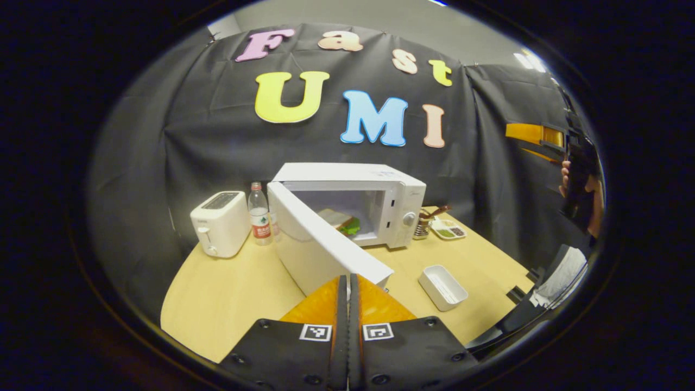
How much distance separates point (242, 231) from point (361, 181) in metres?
0.451

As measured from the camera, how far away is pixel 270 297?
0.333m

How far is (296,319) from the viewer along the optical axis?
0.241 feet

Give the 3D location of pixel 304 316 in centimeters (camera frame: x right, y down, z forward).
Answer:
(-2.5, 7.8, 7.7)

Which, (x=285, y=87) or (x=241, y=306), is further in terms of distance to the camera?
(x=285, y=87)

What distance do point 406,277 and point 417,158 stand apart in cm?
75.1

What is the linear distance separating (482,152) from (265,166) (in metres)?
1.331

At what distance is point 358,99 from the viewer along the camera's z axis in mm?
738

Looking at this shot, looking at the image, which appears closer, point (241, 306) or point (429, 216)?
point (241, 306)

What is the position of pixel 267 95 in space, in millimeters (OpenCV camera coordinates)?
(-370, -540, 606)

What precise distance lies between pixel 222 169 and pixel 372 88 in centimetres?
87.6

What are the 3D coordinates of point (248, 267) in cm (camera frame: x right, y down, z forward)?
(-29.7, 23.5, 42.0)

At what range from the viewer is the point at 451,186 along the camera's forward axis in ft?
3.315

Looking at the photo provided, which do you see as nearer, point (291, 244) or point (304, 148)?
point (291, 244)

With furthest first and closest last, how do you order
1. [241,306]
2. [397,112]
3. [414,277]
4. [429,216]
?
[397,112] > [429,216] > [414,277] > [241,306]

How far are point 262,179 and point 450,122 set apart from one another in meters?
1.189

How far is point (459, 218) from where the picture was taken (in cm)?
102.3

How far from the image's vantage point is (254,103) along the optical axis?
597mm

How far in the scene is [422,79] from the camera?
0.784 metres

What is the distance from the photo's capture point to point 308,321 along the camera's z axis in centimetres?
7.2

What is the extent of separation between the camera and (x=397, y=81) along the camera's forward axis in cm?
75.6

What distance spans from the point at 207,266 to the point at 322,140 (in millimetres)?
748

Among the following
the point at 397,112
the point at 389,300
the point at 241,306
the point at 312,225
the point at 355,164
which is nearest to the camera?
the point at 389,300
